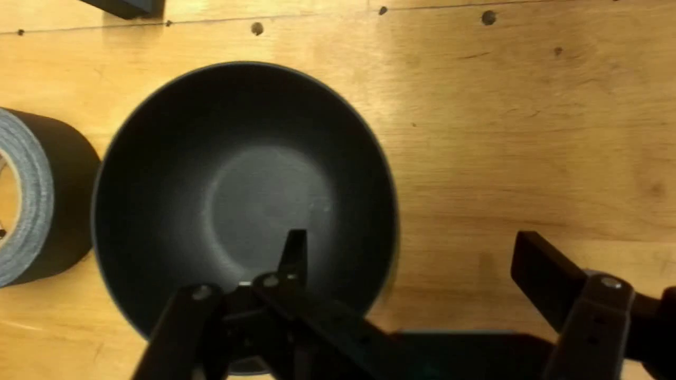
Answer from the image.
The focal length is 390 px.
pixel column 327, row 231 z distance from camera (centimetres): 27
pixel column 190, row 262 observed depth (centimetres): 26
pixel column 171, row 280 camera range (centimetres): 25
3D distance between pixel column 190, row 262 and pixel column 327, row 231 (centimetres): 9
